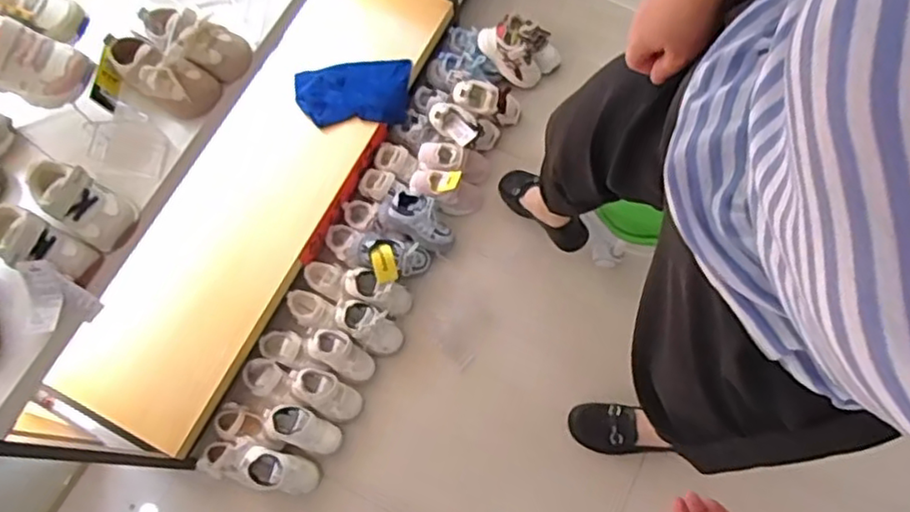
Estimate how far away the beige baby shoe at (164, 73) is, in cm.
83.3
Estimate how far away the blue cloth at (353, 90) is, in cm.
143.1
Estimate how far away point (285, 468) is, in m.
1.172
